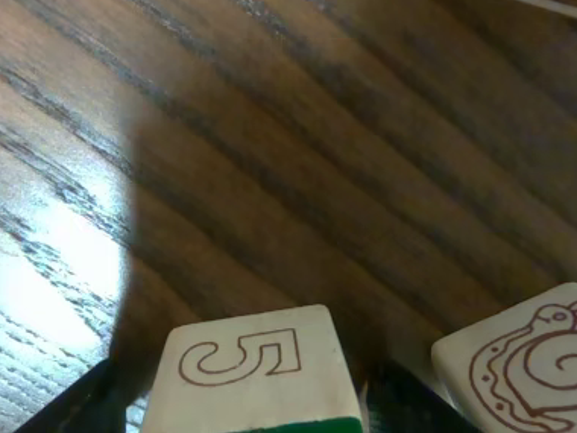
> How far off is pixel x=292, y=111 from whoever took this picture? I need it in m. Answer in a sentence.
I'd say 0.081 metres.
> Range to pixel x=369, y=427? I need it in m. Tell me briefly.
Around 0.091 metres.
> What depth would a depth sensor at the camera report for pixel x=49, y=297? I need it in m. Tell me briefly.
Approximately 0.087 metres.
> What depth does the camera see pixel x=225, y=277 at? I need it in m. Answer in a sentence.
The depth is 0.089 metres.
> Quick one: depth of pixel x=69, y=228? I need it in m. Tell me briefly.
0.084 metres.
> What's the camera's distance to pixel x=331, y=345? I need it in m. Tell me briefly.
Roughly 0.077 metres.
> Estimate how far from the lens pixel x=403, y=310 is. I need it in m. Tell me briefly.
0.093 metres, roughly.
